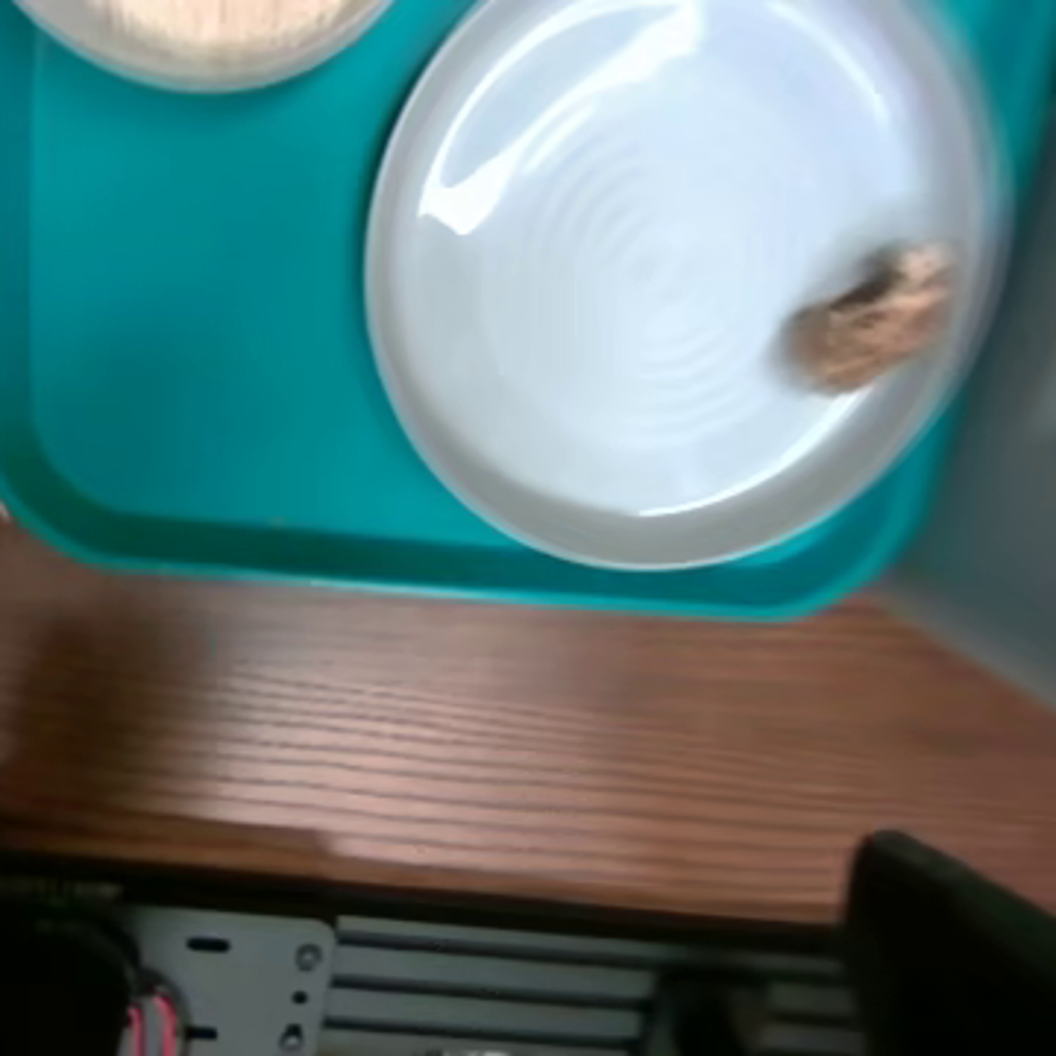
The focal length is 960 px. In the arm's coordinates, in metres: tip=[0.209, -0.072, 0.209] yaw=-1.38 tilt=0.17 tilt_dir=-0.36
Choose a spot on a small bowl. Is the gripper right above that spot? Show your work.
Small bowl: pixel (186, 71)
Where the gripper would land: (345, 424)
Error right in the picture ~ -0.040 m
Error up in the picture ~ 0.097 m
Picture right, in the arm's axes = (cos(yaw), sin(yaw)) = (cos(-1.38), sin(-1.38)) = (0.190, -0.982)
Picture up, in the arm's axes = (-sin(yaw), cos(yaw)) = (0.982, 0.190)
Move = error right * picture right + error up * picture up = -0.040 * (0.190, -0.982) + 0.097 * (0.982, 0.190) = (0.088, 0.058) m
Goal = tip + move = (0.209, -0.072) + (0.088, 0.058) = (0.297, -0.014) m
Length of the move = sqrt(0.088**2 + 0.058**2) = 0.105 m
Lined up (within 0.02 m)? 0.105 >= 0.02, so no
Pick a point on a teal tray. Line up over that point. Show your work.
Teal tray: pixel (192, 450)
Where the gripper would land: (345, 424)
Error right in the picture ~ -0.048 m
Error up in the picture ~ -0.008 m
Picture right, in the arm's axes = (cos(yaw), sin(yaw)) = (cos(-1.38), sin(-1.38)) = (0.190, -0.982)
Picture up, in the arm's axes = (-sin(yaw), cos(yaw)) = (0.982, 0.190)
Move = error right * picture right + error up * picture up = -0.048 * (0.190, -0.982) + (-0.008) * (0.982, 0.190) = (-0.017, 0.046) m
Goal = tip + move = (0.209, -0.072) + (-0.017, 0.046) = (0.192, -0.026) m
Length of the move = sqrt((-0.017)**2 + 0.046**2) = 0.049 m
Already lined up (within 0.02 m)? 0.049 >= 0.02, so no
